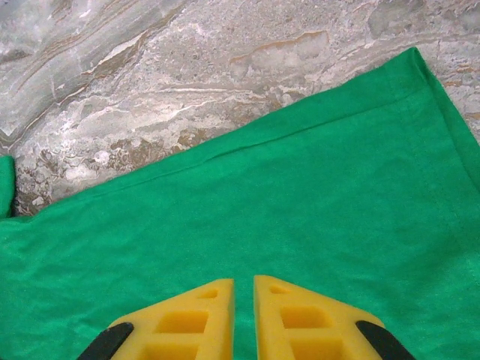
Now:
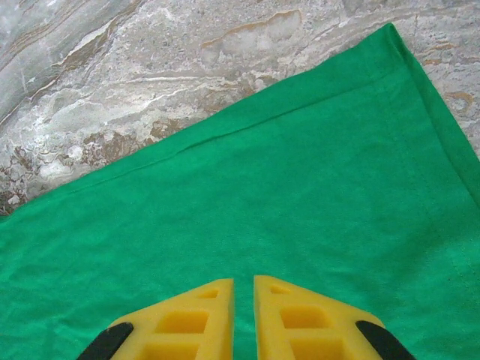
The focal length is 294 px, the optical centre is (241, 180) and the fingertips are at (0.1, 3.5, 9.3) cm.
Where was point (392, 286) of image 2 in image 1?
[412, 294]
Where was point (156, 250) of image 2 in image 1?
[180, 253]
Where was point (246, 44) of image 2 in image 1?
[274, 60]
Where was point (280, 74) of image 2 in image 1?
[306, 90]
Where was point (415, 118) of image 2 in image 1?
[437, 135]
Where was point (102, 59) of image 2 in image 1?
[132, 69]
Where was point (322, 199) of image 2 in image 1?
[346, 209]
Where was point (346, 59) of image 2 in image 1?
[371, 78]
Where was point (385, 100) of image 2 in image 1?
[408, 118]
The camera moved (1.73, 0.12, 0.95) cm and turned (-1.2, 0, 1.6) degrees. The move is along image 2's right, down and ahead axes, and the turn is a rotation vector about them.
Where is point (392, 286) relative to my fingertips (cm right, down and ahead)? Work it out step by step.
In image 1: (412, 294)
Lens distortion: small
With the camera's turn undone = (412, 294) rotated by (1.2, 0, -1.6) degrees = (414, 282)
Disparity in x = 414 - 392 = 22 px
Pixels from centre = 414 - 241 = 173 px
Depth = (focal length * move right - pixels from centre * move ahead) / disparity = (294 * 1.73 - 173 * 0.95) / 22 = (508.62 - 164.35) / 22 = 344.27 / 22 = 15.6 cm
Right of the camera ≈ 8.1 cm
Down from the camera ≈ 5.8 cm
From the fingertips = (right, down, depth) - fingertips = (8.1, 5.8, 15.6) - (0.1, 3.5, 9.3) = (8.0, 2.3, 6.3) cm
Between the fingers? no
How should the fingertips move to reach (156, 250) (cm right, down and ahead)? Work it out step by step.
In image 1: (180, 253)
Lens distortion: small
With the camera's turn undone = (180, 253) rotated by (1.2, 0, -1.6) degrees = (182, 248)
Disparity in x = 182 - 156 = 26 px
Pixels from centre = 182 - 241 = -59 px
Depth = (focal length * move right - pixels from centre * move ahead) / disparity = (294 * 1.73 - (-59) * 0.95) / 26 = (508.62 - (-56.05)) / 26 = 564.67 / 26 = 21.7 cm
Right of the camera = (x - centre x) * depth / focal length = (156 - 241) * 21.7 / 294 = -6.3 cm
Down from the camera = (y - centre y) * depth / focal length = (250 - 180) * 21.7 / 294 = 5.2 cm
From the fingertips = (right, down, depth) - fingertips = (-6.3, 5.2, 21.7) - (0.1, 3.5, 9.3) = (-6.4, 1.7, 12.4) cm
Between the fingers? no
